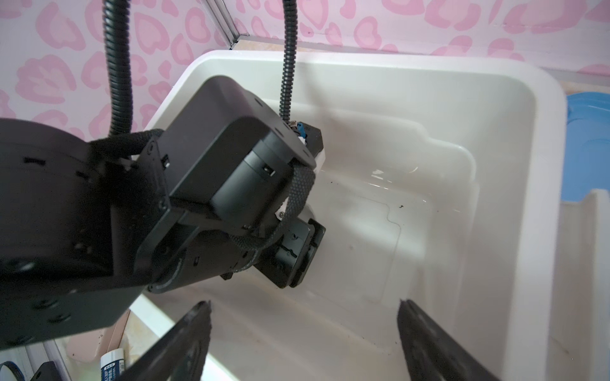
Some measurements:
The along-axis distance from the fingertips to the white bin near (435, 196) works out to 0.167 m.
For the fingers to line up with the white bin near (435, 196), the hand should shift 0.164 m right.
